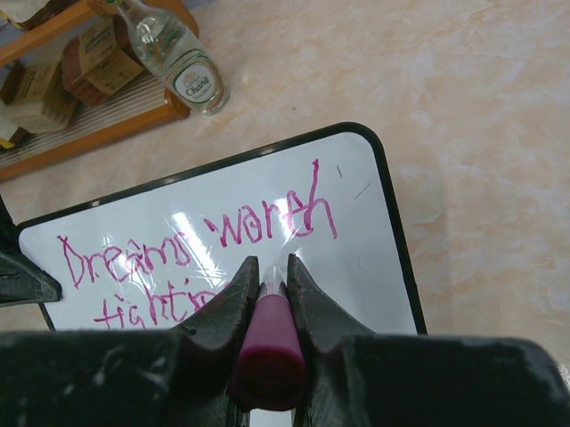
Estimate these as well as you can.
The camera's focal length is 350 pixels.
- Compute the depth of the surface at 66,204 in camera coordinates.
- 53.9 centimetres
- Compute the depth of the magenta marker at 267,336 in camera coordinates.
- 7.7 centimetres
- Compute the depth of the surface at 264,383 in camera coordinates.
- 7.5 centimetres
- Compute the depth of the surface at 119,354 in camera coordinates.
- 3.6 centimetres
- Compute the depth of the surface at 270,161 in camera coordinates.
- 21.1 centimetres
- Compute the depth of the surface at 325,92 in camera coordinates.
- 39.7 centimetres
